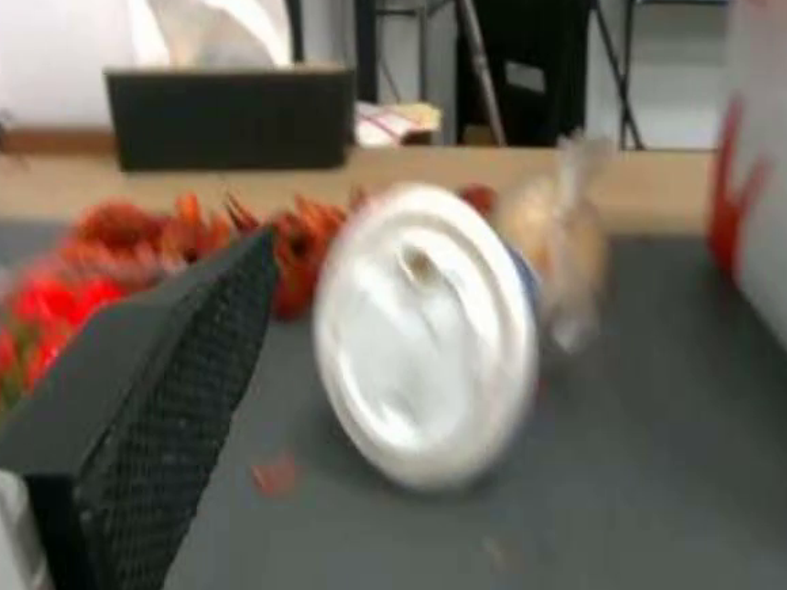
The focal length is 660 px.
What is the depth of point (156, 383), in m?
0.080
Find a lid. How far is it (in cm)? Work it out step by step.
Position in the image: (424, 315)
Endpoints: (323, 380), (527, 293)
Apparent size = sqrt((527 - 323)**2 + (380 - 293)**2) = 222 px
True size ~ 8.8 cm
Distance from the camera = focal length * true size / apparent size = 660 * 8.8 / 222 = 26.2 cm
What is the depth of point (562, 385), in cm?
33.8
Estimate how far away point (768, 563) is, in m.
0.238
